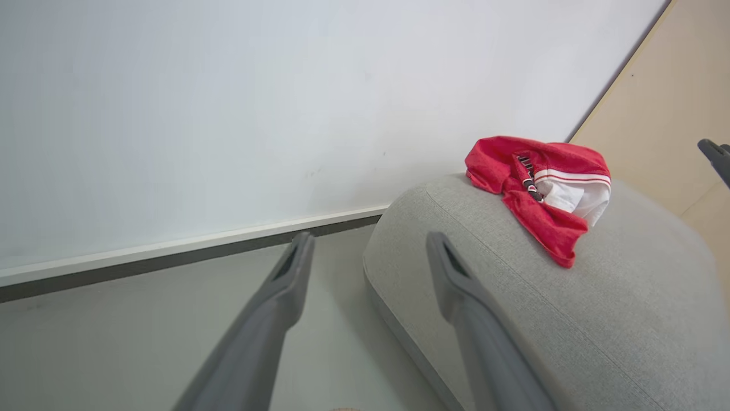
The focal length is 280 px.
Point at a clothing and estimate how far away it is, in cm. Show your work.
Position in the image: (551, 176)
Opposite edges: (501, 136), (594, 223)
Size in the image = √((594 − 501)² + (223 − 136)²) = 127 px
True size ≈ 20.1 cm
Distance from the camera = focal length × true size ÷ size in the image = 280 × 20.1 ÷ 127 = 44.3 cm
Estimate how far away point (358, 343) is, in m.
0.579
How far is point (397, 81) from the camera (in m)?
0.602
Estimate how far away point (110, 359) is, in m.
0.419
